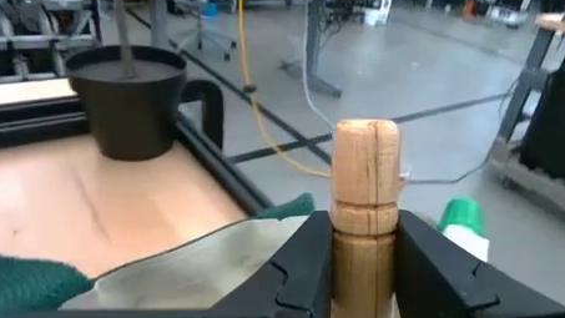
Operator: Can you tell me the distance from the gripper's fingers to the wooden tool handle at (366, 198)? A rough figure will do.
Robot: 2 cm
